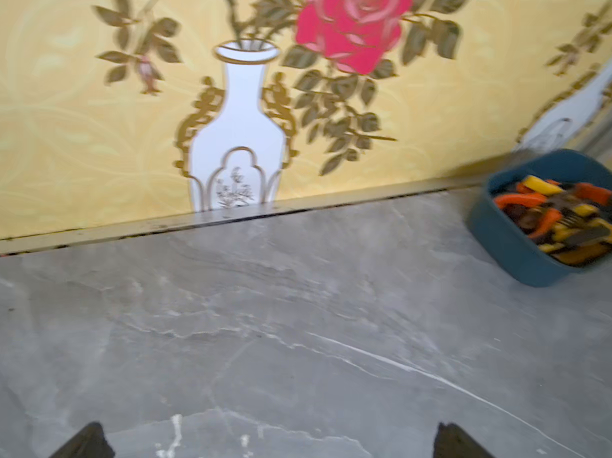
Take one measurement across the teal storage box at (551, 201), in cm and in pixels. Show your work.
Actual size ≈ 17.2 cm
Edges: (530, 161), (589, 270)
Apparent size = √((589 − 530)² + (270 − 161)²) = 124 px
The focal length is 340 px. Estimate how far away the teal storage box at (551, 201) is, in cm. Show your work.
Depth = focal length × actual size / apparent size = 340 × 17.2 / 124 = 47.2 cm
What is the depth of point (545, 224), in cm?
45.7
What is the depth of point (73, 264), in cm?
40.5
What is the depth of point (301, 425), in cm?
33.9
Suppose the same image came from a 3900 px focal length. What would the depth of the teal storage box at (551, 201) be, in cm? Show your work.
Depth = focal length × actual size / apparent size = 3900 × 17.2 / 124 = 541.0 cm
